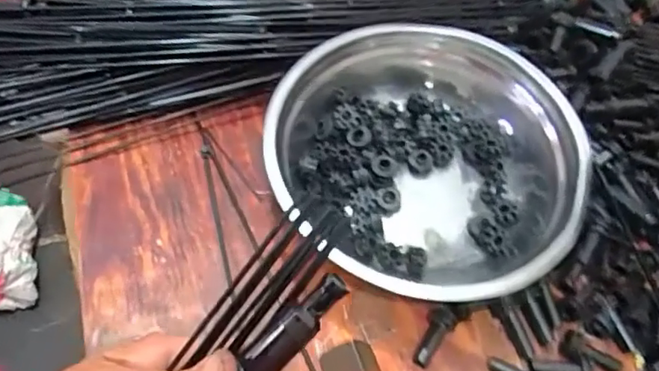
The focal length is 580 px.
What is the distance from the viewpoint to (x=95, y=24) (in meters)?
0.455

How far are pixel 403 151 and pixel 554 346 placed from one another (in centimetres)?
17.4

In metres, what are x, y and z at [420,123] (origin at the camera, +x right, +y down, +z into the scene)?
(0.073, -0.050, 0.471)

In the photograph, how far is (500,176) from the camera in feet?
1.480

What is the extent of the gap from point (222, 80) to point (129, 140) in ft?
0.295

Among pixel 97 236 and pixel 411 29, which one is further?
pixel 411 29

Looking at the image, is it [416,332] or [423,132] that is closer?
[416,332]

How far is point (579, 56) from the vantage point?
557 mm

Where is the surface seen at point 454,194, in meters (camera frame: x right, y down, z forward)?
(0.097, 0.006, 0.453)

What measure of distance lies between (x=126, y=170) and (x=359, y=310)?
206 millimetres

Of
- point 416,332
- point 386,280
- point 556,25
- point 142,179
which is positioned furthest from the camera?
point 556,25

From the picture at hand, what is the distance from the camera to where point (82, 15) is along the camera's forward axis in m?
0.464

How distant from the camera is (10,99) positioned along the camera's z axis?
1.407ft

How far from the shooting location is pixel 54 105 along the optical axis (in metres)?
0.445

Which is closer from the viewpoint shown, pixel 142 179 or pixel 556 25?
pixel 142 179

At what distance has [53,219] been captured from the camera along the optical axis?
127.0 cm

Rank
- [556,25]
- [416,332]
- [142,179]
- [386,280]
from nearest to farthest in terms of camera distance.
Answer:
[386,280] < [416,332] < [142,179] < [556,25]

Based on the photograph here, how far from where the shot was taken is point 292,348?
26.2cm

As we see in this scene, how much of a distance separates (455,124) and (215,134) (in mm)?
198

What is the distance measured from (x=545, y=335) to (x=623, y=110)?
0.230m

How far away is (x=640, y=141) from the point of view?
0.487 meters

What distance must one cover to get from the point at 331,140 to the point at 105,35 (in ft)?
0.649

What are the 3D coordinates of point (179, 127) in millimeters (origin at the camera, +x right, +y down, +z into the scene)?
(-123, -47, 467)
